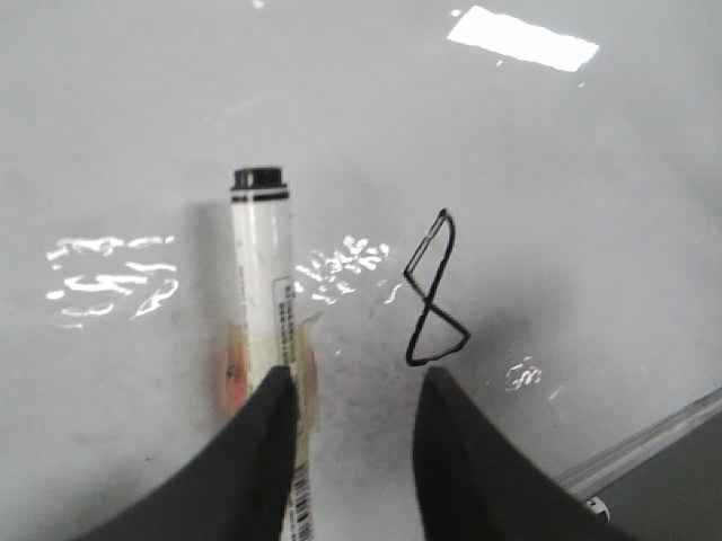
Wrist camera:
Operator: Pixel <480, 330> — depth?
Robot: Its depth is about 0.25 metres.
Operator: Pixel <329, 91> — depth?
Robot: Its depth is about 0.19 metres.
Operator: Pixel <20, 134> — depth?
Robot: Its depth is about 0.13 metres.
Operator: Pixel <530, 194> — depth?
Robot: Its depth is about 0.27 metres.
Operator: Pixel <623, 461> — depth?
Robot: Its depth is about 0.35 metres.
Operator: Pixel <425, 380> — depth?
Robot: Its depth is about 0.11 metres.
